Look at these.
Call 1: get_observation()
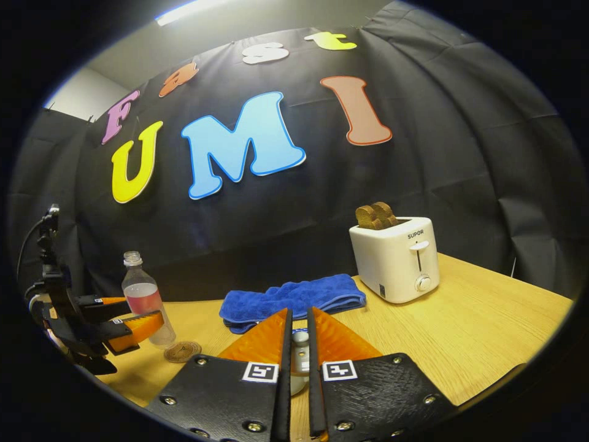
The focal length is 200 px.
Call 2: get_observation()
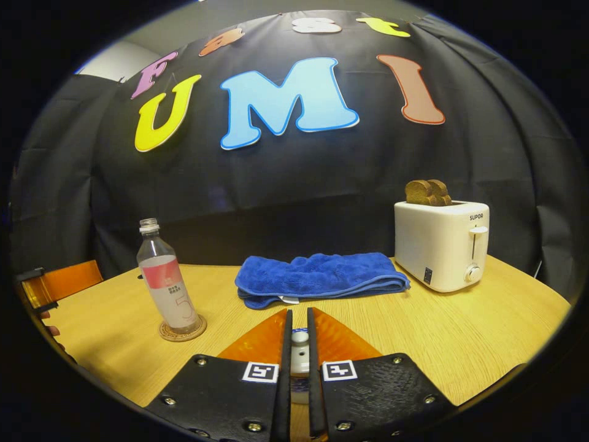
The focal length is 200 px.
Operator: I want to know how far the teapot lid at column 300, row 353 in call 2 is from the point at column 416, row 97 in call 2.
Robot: 66.5 centimeters
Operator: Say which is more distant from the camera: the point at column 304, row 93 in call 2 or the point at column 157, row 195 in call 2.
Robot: the point at column 157, row 195 in call 2
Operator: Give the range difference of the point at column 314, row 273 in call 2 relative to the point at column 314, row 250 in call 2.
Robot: -13.3 centimeters
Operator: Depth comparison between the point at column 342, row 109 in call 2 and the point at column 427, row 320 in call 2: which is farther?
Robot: the point at column 342, row 109 in call 2
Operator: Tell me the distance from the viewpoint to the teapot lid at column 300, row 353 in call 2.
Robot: 8.5 centimeters
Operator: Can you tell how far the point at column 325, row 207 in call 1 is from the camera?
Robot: 50.0 centimeters
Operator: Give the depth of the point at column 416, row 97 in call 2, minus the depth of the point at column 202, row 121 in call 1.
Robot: -14.0 centimeters
